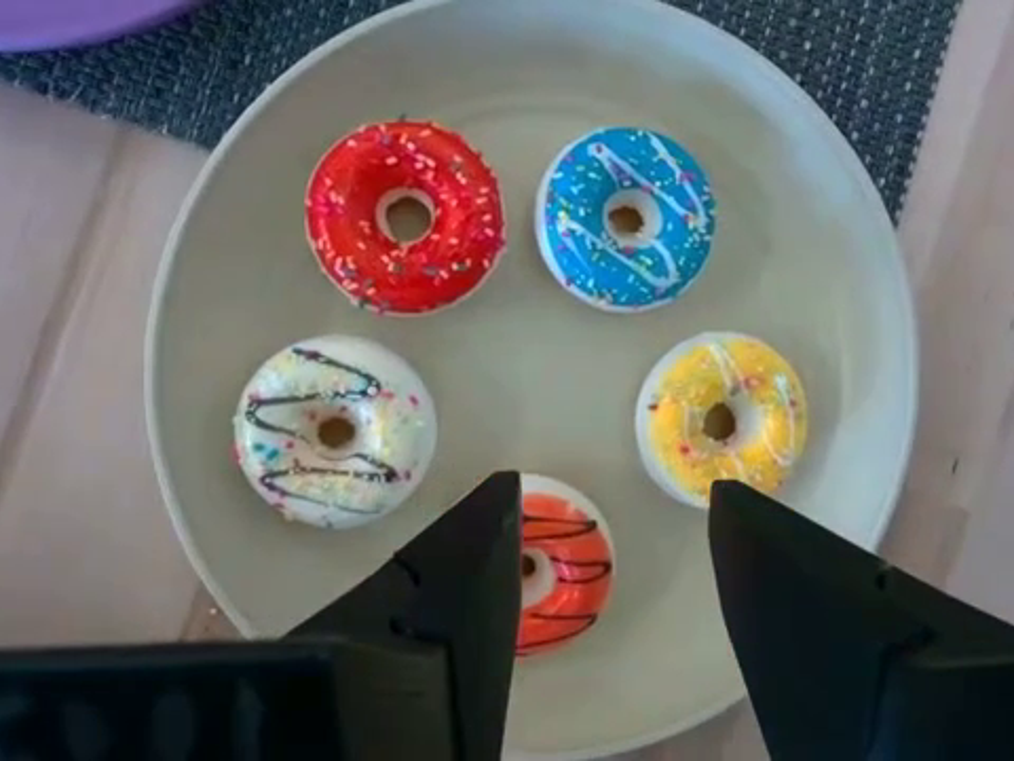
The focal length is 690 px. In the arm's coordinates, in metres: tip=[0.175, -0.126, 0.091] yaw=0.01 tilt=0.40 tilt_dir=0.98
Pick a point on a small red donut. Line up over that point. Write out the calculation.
Small red donut: pixel (400, 159)
Spot straight below the gripper: (529, 450)
Offset right in the image ≈ -0.034 m
Offset up in the image ≈ 0.074 m
Image right, in the arm's axes = (cos(yaw), sin(yaw)) = (cos(0.01), sin(0.01)) = (1.000, 0.010)
Image up, in the arm's axes = (-sin(yaw), cos(yaw)) = (-0.010, 1.000)
Move = offset right × image right + offset up × image up = -0.034 × (1.000, 0.010) + 0.074 × (-0.010, 1.000) = (-0.035, 0.074) m
Target = tip + move = (0.175, -0.126) + (-0.035, 0.074) = (0.140, -0.052) m
Distance to move = √((-0.035)² + 0.074²) = 0.082 m
Lined up already (within 0.02 m)? 0.082 ≥ 0.02, so no
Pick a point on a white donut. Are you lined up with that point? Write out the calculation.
White donut: pixel (334, 421)
Spot straight below the gripper: (529, 450)
Offset right in the image ≈ -0.051 m
Offset up in the image ≈ 0.010 m
Image right, in the arm's axes = (cos(yaw), sin(yaw)) = (cos(0.01), sin(0.01)) = (1.000, 0.010)
Image up, in the arm's axes = (-sin(yaw), cos(yaw)) = (-0.010, 1.000)
Move = offset right × image right + offset up × image up = -0.051 × (1.000, 0.010) + 0.010 × (-0.010, 1.000) = (-0.051, 0.009) m
Target = tip + move = (0.175, -0.126) + (-0.051, 0.009) = (0.124, -0.117) m
Distance to move = √((-0.051)² + 0.009²) = 0.052 m
Lined up (within 0.02 m)? 0.052 ≥ 0.02, so no
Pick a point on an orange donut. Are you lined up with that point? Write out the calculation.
Orange donut: pixel (565, 535)
Spot straight below the gripper: (529, 450)
Offset right in the image ≈ 0.007 m
Offset up in the image ≈ -0.020 m
Image right, in the arm's axes = (cos(yaw), sin(yaw)) = (cos(0.01), sin(0.01)) = (1.000, 0.010)
Image up, in the arm's axes = (-sin(yaw), cos(yaw)) = (-0.010, 1.000)
Move = offset right × image right + offset up × image up = 0.007 × (1.000, 0.010) + (-0.020) × (-0.010, 1.000) = (0.007, -0.020) m
Target = tip + move = (0.175, -0.126) + (0.007, -0.020) = (0.182, -0.146) m
Distance to move = √(0.007² + (-0.020)²) = 0.021 m
Lined up (within 0.02 m)? 0.021 ≥ 0.02, so no
